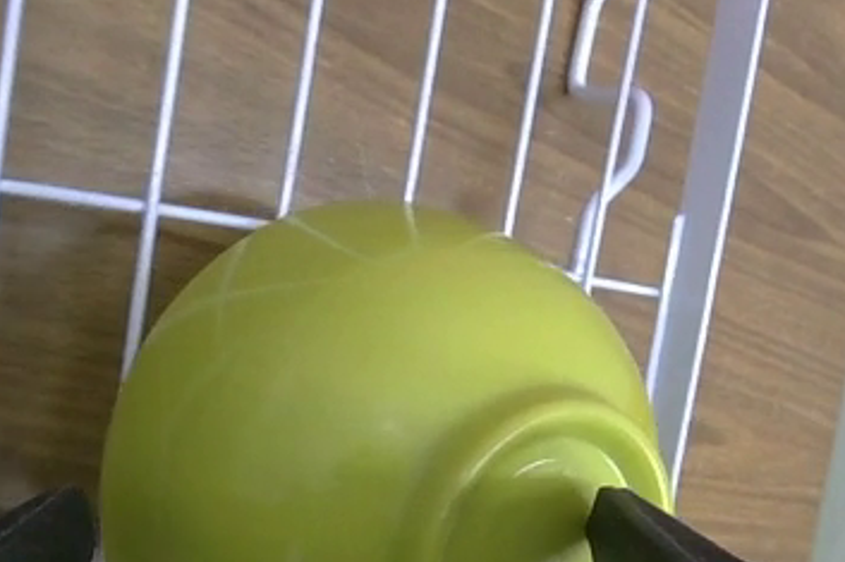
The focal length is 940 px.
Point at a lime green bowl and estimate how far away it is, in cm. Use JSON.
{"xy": [374, 419], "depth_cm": 13.7}
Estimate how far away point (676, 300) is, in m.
0.231
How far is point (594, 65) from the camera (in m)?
0.268
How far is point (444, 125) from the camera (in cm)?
24.5
